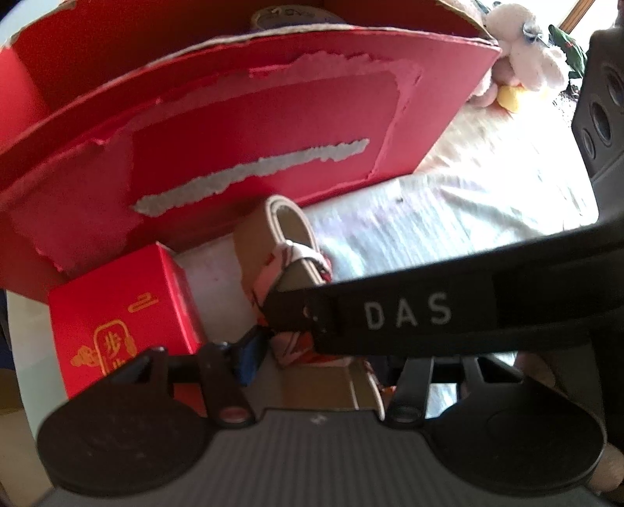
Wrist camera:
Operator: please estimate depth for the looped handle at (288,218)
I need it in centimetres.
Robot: Depth: 15.6 cm.
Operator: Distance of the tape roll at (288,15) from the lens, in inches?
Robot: 7.9 in or so.
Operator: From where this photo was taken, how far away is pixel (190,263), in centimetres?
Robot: 16.8 cm.
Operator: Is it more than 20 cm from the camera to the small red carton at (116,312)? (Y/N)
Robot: N.
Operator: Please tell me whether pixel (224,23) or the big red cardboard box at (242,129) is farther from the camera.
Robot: Looks like pixel (224,23).
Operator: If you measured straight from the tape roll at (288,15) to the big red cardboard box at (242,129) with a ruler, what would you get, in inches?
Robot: Roughly 8.2 in in a straight line.
